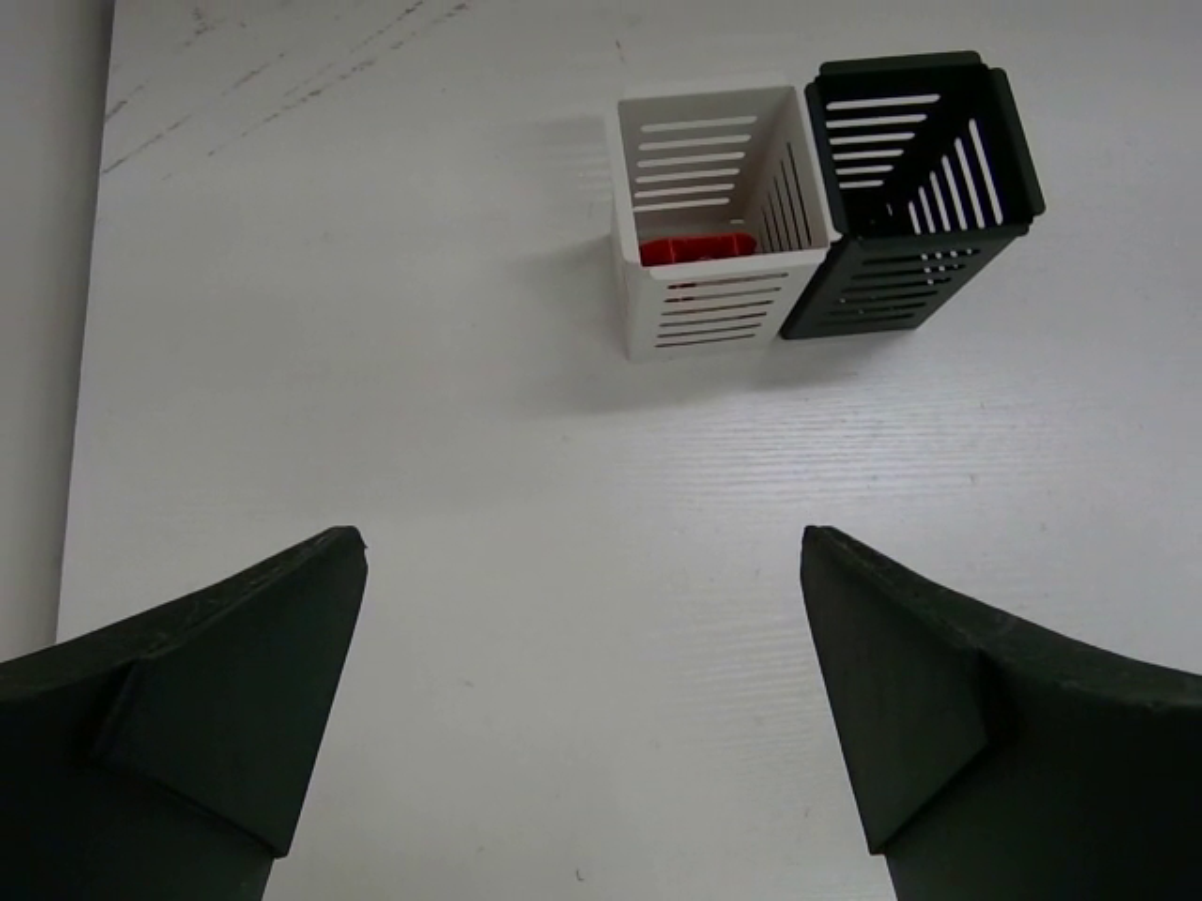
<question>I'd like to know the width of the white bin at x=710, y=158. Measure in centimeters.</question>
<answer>approx. 8.4 cm</answer>
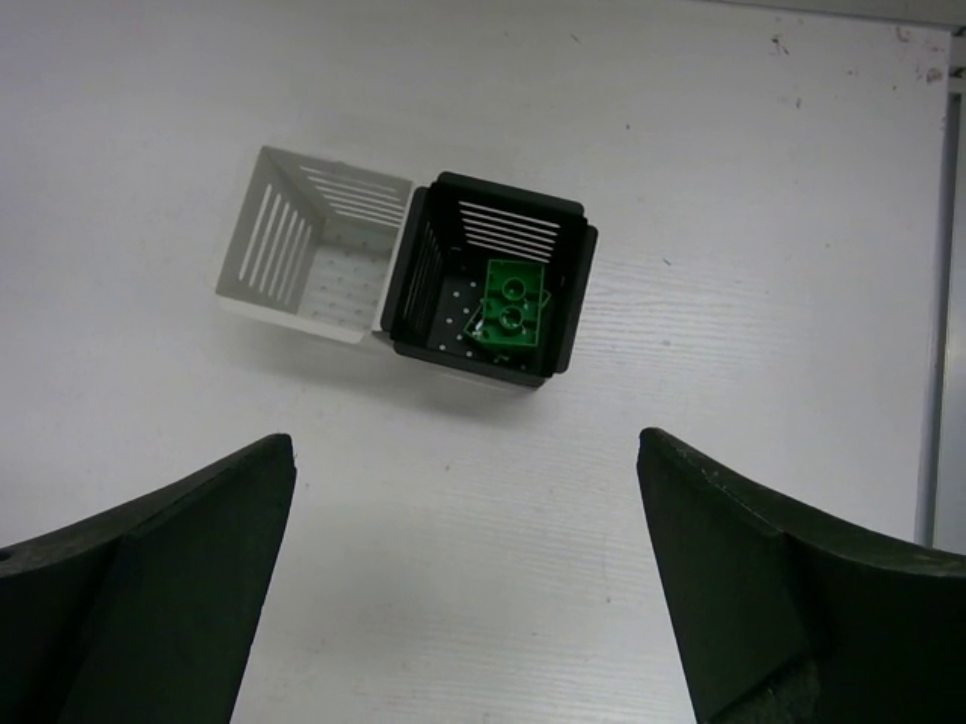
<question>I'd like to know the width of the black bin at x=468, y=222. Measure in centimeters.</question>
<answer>approx. 8.4 cm</answer>
